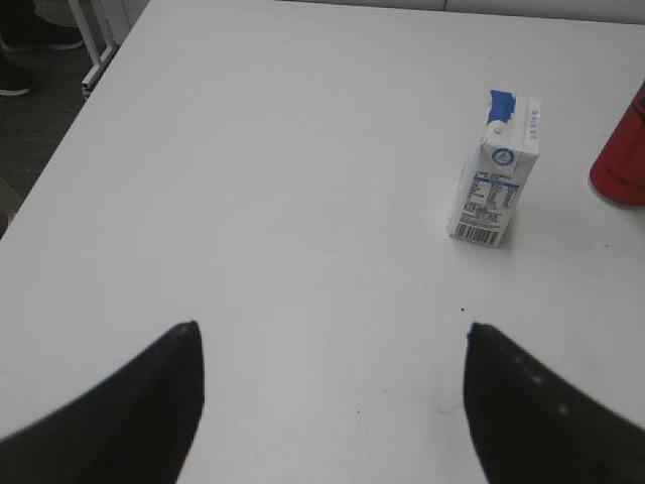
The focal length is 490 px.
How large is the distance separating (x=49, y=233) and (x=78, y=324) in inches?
3.77

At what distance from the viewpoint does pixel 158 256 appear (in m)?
0.404

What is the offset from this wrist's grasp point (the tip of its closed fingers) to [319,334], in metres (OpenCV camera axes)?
(-0.006, 0.046, 0.245)

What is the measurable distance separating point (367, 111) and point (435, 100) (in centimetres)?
7.8

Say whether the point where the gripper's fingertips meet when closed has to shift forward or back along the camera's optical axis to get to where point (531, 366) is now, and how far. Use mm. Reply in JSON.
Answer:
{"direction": "back", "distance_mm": 25}

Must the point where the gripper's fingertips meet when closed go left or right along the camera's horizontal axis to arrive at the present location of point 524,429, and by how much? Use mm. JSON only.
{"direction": "right", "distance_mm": 33}

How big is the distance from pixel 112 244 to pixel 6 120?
140.1cm

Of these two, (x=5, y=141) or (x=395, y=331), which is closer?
(x=395, y=331)

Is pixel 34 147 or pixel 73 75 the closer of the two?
pixel 34 147

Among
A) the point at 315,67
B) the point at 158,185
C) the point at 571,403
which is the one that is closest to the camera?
the point at 571,403

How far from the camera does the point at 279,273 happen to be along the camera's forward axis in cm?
39.7

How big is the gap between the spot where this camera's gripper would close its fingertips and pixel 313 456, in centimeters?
22.4

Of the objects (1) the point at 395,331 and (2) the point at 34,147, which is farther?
(2) the point at 34,147

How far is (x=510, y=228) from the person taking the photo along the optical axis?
431 mm

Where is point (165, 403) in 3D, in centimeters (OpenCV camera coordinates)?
(-3.1, 3.4, 9.7)

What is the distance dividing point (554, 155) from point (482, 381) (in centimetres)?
43.9

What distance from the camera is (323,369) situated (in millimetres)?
349

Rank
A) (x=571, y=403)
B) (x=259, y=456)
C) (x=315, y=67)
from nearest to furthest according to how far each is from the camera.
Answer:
(x=571, y=403)
(x=259, y=456)
(x=315, y=67)

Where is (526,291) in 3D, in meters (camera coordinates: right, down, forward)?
(0.158, 0.050, 0.392)

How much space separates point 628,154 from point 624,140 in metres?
0.012

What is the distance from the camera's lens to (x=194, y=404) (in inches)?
4.44

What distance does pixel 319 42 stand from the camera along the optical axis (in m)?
0.599

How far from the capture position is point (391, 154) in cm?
48.4

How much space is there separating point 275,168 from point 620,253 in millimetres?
308

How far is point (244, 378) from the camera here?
344 millimetres

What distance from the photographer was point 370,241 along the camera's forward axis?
1.375 feet

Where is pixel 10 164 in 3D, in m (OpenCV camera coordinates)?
(-0.884, -0.178, 1.402)
